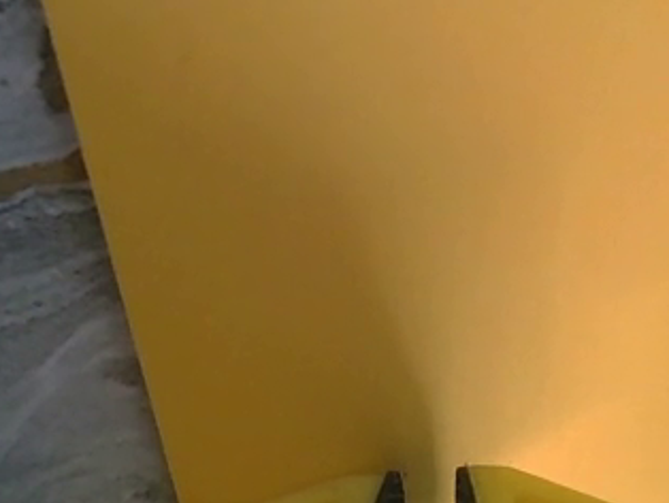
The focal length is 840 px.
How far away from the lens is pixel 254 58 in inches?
2.68

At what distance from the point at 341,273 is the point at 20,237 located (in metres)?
0.029

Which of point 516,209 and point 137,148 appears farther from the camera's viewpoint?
point 516,209

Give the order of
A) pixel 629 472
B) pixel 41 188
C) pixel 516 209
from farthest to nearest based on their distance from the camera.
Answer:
pixel 629 472, pixel 516 209, pixel 41 188

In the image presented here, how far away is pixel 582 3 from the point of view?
8.4 cm

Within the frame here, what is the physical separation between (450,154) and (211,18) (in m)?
0.028

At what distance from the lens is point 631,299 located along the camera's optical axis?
0.104m

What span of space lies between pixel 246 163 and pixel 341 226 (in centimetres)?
1.2

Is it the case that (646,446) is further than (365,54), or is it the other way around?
(646,446)

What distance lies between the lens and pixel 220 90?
6.8 cm

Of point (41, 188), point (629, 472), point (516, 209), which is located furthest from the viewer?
point (629, 472)

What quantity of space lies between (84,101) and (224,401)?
30 millimetres

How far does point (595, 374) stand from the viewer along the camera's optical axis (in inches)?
4.14

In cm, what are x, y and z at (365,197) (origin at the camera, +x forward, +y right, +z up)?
(7.8, 0.3, 0.5)

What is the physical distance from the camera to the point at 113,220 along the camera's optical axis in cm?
6.7

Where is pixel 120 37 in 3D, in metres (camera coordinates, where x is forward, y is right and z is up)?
(0.062, -0.016, 0.016)

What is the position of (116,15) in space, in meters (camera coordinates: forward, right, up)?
(0.062, -0.016, 0.017)

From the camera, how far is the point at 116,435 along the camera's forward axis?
2.93 inches

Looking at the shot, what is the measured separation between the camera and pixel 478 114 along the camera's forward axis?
3.21 inches

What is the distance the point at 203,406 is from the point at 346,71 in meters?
0.032

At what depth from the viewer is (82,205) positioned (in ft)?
0.216

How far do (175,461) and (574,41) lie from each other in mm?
57

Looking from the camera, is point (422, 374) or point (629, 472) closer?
point (422, 374)
